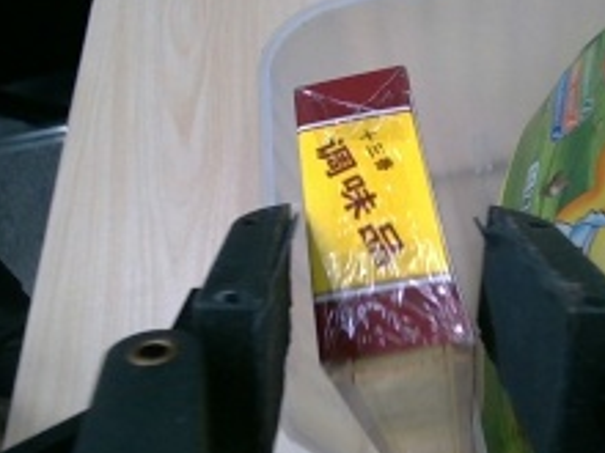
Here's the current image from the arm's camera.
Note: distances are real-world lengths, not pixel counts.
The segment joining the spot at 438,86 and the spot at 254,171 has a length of one hundred millimetres.
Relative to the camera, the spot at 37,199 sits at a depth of one thousand two hundred nineteen millimetres.
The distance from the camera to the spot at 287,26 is one hundred eighty-two millimetres.
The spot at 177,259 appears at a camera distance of two hundred sixty-three millimetres.
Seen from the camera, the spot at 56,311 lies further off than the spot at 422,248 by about one hundred sixty-seven millimetres.
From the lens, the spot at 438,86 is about two hundred ten millimetres away.
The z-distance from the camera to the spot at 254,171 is two hundred seventy-six millimetres.
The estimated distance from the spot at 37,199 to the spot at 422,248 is one thousand two hundred fifty-one millimetres.
